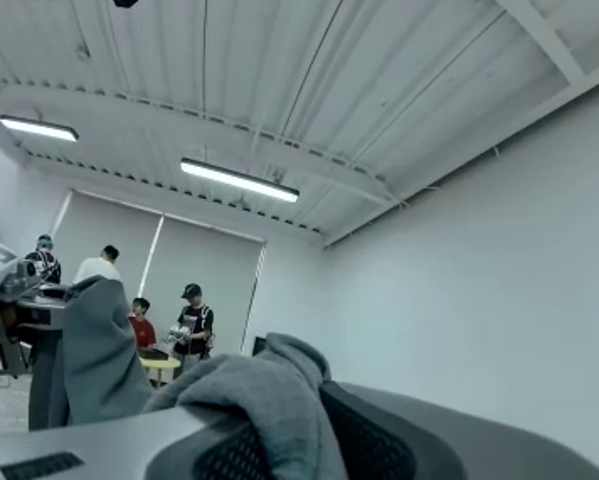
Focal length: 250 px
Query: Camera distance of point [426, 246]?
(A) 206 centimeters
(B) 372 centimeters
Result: A
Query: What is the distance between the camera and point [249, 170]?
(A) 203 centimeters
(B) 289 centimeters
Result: B
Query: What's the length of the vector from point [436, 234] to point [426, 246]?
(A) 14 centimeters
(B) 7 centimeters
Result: A
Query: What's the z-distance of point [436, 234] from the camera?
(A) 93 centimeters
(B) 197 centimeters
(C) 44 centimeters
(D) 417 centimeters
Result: B
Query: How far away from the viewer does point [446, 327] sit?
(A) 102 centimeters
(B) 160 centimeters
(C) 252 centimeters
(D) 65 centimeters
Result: B
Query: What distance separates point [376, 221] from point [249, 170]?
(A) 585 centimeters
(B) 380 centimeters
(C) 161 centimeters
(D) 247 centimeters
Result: C
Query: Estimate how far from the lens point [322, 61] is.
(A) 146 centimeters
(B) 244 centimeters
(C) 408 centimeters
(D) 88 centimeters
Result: A
